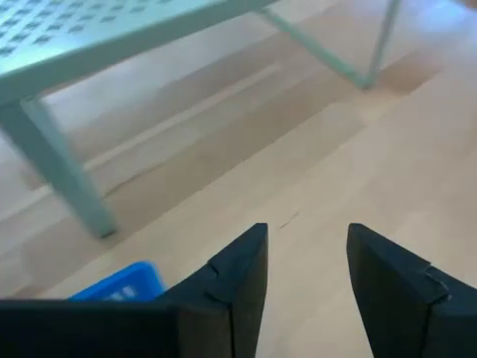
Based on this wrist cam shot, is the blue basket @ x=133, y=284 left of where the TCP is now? yes
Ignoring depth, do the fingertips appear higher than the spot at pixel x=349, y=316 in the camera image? Yes.
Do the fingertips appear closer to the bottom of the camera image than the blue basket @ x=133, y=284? No.
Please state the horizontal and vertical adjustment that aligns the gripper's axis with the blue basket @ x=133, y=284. Left by 3.8 in and down by 2.7 in.
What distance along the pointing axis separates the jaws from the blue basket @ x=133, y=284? Roughly 2.5 in.
